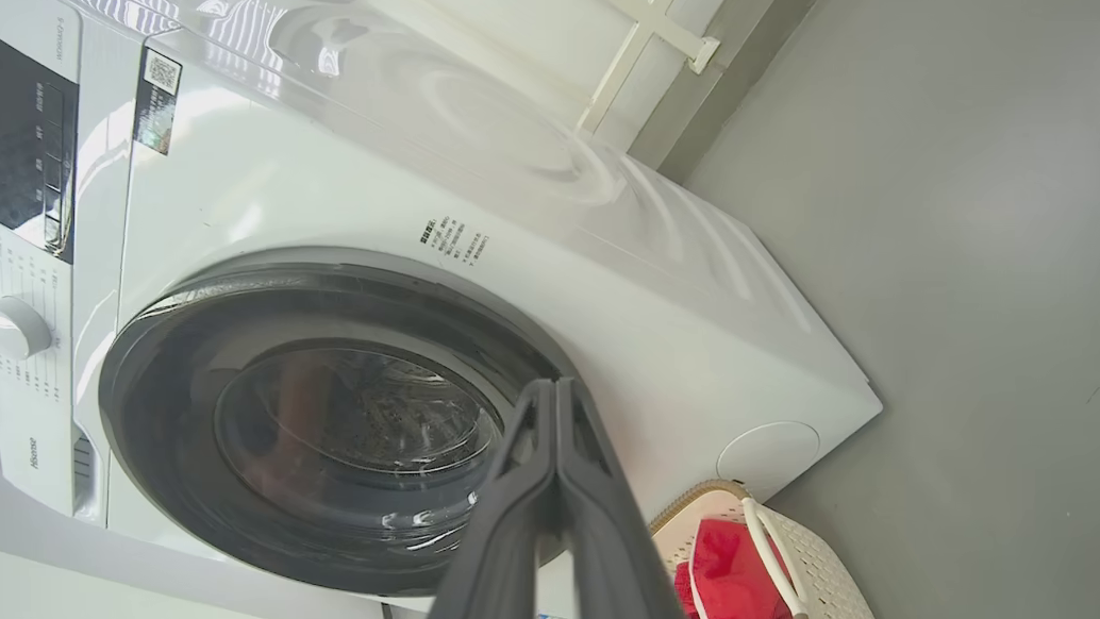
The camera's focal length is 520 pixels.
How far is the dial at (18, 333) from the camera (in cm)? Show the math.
True size ≈ 5.4 cm
Opposite edges: (1, 298), (30, 356)
Size in pixels = √((30 - 1)² + (356 - 298)²) = 65 px
Depth = focal length · true size / size in pixels = 520 · 5.4 / 65 = 43.2 cm
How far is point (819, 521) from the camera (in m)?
0.567
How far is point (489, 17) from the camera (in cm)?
115.5
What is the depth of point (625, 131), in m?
1.321
